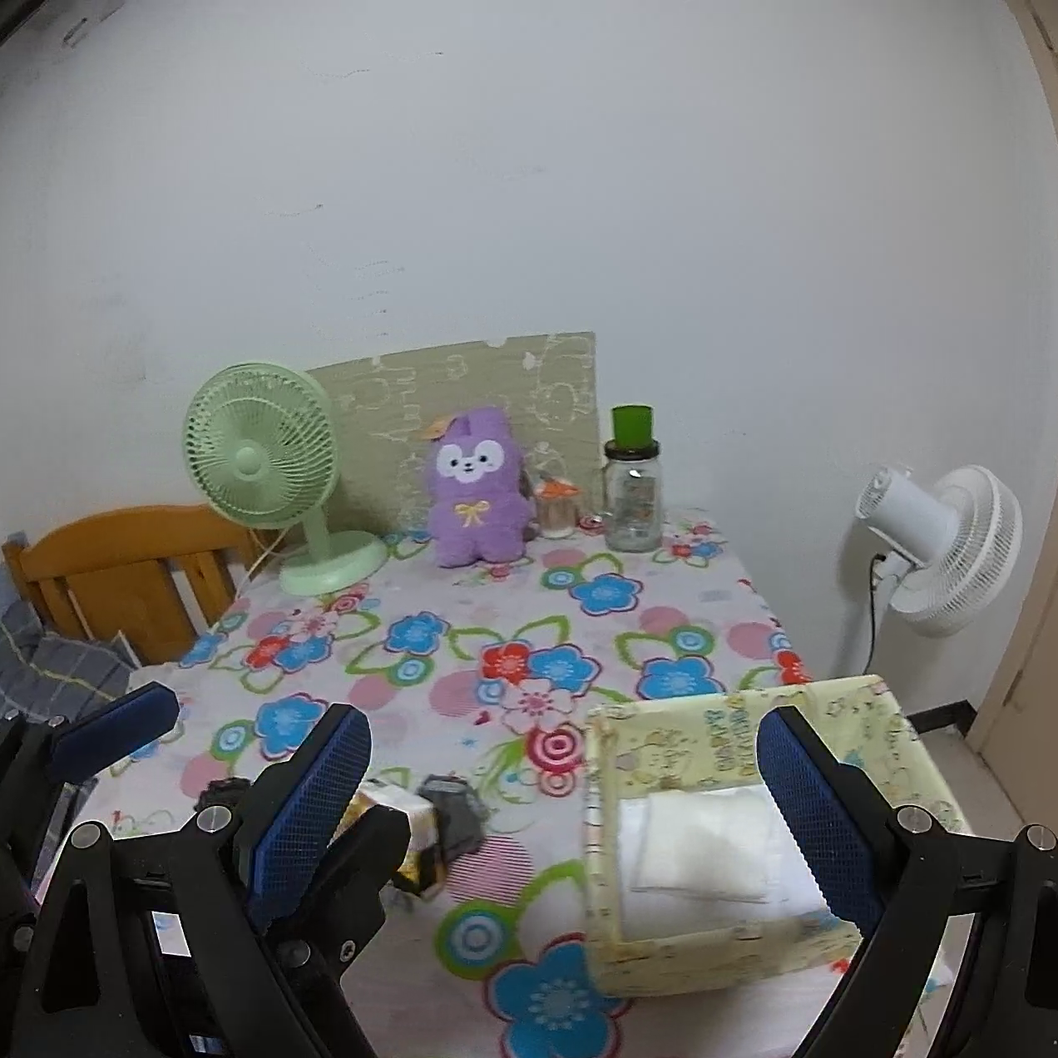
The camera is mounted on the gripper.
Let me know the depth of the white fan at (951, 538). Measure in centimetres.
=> It's about 59.6 centimetres away.
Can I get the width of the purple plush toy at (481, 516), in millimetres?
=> About 121 millimetres across.
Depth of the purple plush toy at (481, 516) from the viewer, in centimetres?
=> Somewhere near 64.6 centimetres.
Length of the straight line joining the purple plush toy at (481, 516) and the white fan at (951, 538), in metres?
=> It comes to 0.681 metres.
